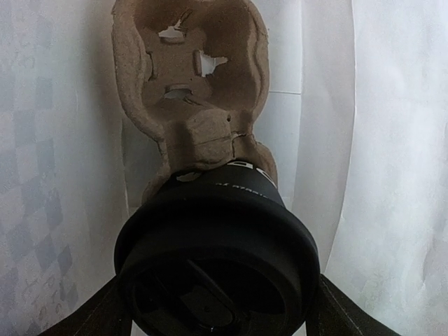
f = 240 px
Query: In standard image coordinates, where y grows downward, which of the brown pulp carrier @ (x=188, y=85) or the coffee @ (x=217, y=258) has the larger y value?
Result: The coffee
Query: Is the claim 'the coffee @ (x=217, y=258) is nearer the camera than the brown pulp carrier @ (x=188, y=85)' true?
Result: Yes
